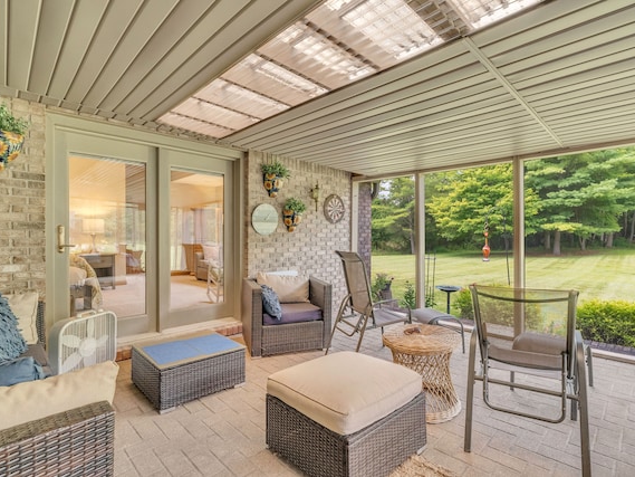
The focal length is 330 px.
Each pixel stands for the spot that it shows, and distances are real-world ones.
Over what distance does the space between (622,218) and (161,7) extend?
17.9ft

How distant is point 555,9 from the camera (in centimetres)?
157

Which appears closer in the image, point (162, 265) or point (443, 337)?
point (443, 337)

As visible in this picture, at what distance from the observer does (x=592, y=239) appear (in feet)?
14.7

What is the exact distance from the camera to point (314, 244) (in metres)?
5.45

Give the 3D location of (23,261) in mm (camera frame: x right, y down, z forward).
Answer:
(-2605, 209, 3062)

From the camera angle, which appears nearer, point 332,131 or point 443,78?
point 443,78

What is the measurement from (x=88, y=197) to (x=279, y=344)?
8.53 feet

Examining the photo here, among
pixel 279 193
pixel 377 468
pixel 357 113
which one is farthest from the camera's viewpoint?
pixel 279 193

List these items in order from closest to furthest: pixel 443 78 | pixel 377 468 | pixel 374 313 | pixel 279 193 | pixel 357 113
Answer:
pixel 377 468 < pixel 443 78 < pixel 357 113 < pixel 374 313 < pixel 279 193

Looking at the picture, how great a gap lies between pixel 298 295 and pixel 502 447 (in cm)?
262

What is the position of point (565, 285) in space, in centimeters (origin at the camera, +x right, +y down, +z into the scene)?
(355, 67, 458)

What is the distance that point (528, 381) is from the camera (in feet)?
10.0

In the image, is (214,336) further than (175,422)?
Yes

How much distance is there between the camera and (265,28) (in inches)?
74.1

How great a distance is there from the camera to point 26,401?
1.14m

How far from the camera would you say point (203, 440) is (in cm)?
221

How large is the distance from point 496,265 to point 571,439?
3.45 m

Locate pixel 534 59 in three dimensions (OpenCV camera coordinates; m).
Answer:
(1.36, -1.12, 2.02)

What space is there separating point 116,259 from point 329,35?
3.37 metres

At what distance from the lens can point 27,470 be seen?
3.49ft

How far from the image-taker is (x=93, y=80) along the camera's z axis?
2647 millimetres

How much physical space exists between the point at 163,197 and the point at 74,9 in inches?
95.9
